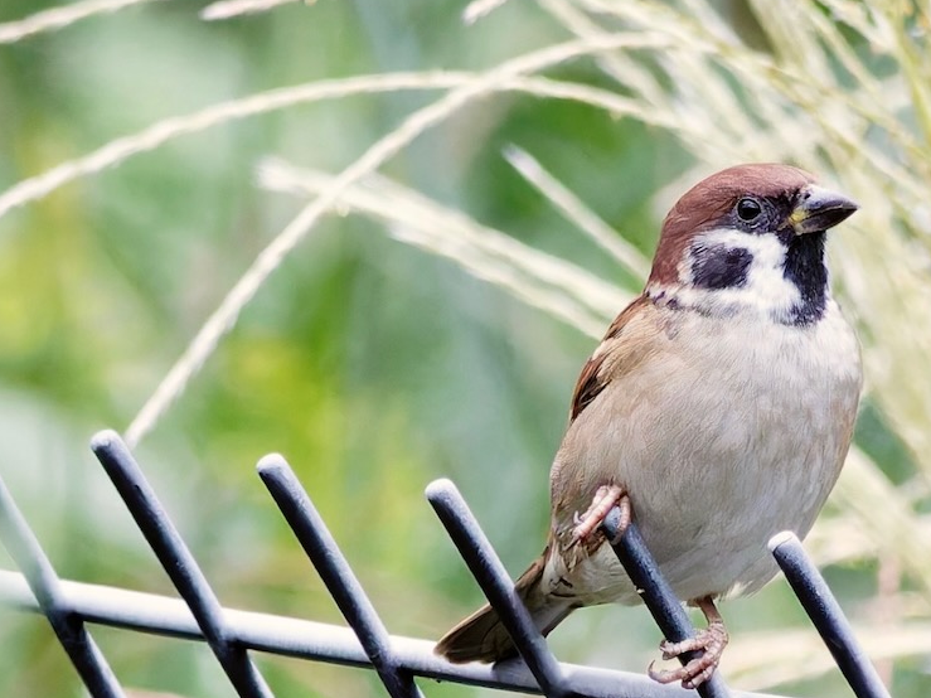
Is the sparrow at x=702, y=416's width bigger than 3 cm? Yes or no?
yes
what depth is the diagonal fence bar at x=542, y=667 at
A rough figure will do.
46 cm
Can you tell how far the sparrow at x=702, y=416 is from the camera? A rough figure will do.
56 cm
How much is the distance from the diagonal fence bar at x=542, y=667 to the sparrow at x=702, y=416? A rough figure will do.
11 cm
